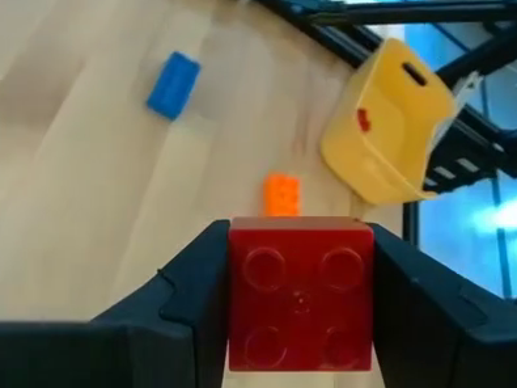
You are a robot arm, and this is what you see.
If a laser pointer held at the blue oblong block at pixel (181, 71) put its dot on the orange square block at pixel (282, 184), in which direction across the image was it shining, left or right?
right

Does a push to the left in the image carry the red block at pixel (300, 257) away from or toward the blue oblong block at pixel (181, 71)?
toward

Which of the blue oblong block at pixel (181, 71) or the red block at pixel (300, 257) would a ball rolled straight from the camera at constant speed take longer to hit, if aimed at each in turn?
the blue oblong block

